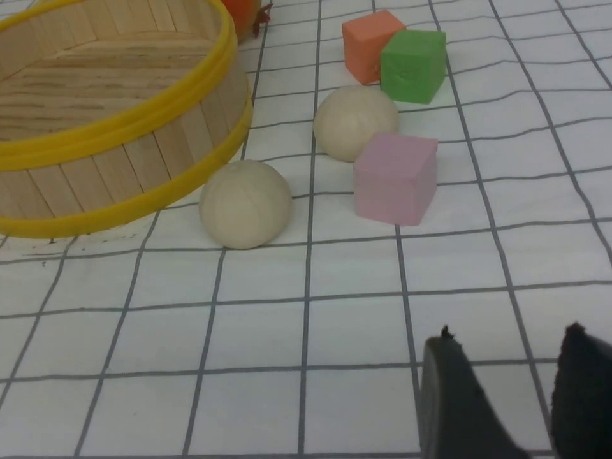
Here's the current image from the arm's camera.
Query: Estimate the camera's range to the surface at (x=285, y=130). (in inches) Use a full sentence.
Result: Along the camera's viewing axis, the surface at (x=285, y=130) is 16.1 in out.
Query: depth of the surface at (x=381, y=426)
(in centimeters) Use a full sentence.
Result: The surface at (x=381, y=426) is at a depth of 24.3 cm.
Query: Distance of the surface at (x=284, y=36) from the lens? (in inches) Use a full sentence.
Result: Measured from the camera, the surface at (x=284, y=36) is 20.1 in away.
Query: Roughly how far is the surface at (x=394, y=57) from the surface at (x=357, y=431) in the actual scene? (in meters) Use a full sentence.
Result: In the real scene, the surface at (x=394, y=57) and the surface at (x=357, y=431) are separated by 0.251 m, point to point.
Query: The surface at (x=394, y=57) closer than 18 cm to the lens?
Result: no
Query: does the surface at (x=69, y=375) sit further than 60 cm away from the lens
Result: no
